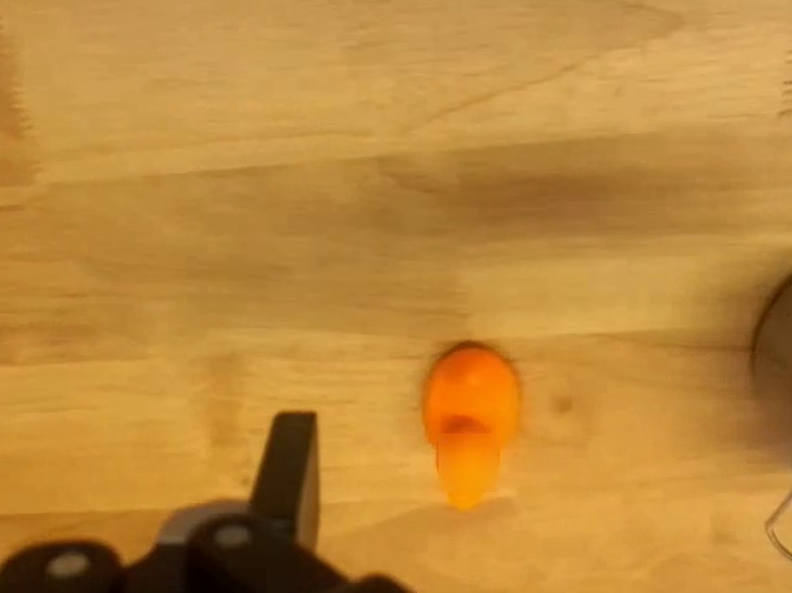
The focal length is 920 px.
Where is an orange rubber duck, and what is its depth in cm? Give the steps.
Position in the image: (472, 385)
Edge pixels: (472, 343), (472, 507)
Apparent size = 507 - 343 = 164 px
Physical size: about 6.3 cm
Distance = focal length * physical size / apparent size = 920 * 6.3 / 164 = 35.3 cm
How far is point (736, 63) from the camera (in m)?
0.302
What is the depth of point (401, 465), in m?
0.389
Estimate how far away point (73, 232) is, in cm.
35.3
